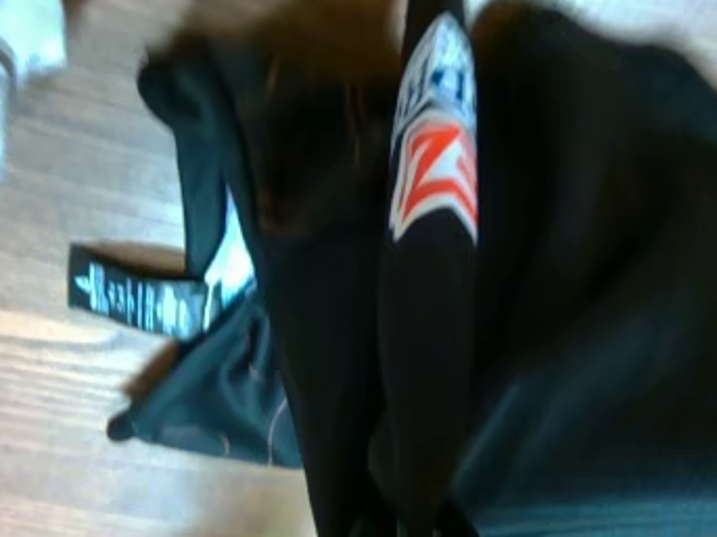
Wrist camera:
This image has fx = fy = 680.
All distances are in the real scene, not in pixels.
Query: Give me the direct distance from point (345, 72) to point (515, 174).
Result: ~6.4 centimeters
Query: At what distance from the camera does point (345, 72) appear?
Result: ~22.3 centimeters
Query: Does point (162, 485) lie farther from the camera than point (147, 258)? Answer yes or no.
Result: yes
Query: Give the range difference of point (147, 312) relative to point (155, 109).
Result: ~4.8 centimeters
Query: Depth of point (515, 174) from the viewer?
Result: ~21.7 centimeters
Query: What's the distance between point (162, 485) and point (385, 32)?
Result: ~24.1 centimeters
